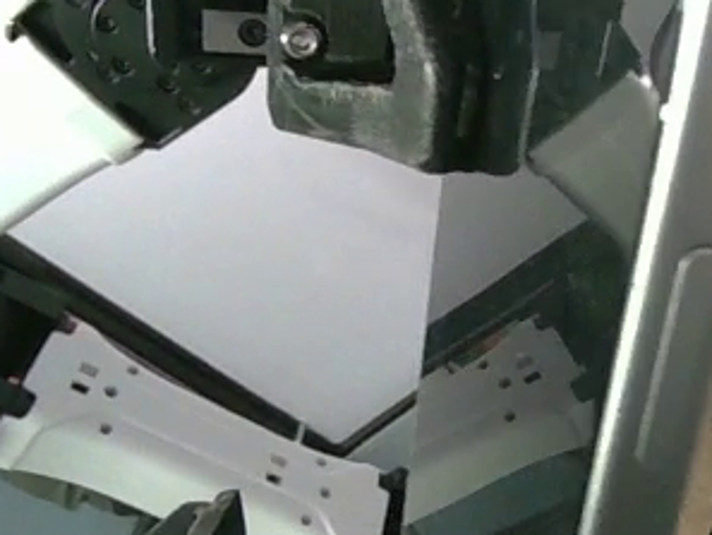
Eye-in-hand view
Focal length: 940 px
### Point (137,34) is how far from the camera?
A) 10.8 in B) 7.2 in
A

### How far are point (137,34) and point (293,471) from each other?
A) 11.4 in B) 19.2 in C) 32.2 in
A

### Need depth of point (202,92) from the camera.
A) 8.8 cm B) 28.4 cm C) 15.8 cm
B

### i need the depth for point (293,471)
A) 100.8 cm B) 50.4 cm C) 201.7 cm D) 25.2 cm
B

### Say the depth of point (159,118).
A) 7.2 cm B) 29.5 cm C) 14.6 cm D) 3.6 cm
B

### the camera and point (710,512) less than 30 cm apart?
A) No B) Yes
A

